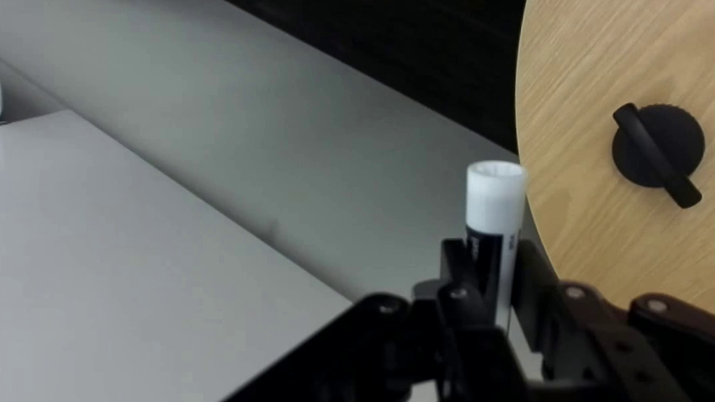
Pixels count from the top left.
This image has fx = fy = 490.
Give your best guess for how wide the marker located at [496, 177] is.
16 millimeters
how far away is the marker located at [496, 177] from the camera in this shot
144 millimeters
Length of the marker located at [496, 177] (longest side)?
45 millimeters
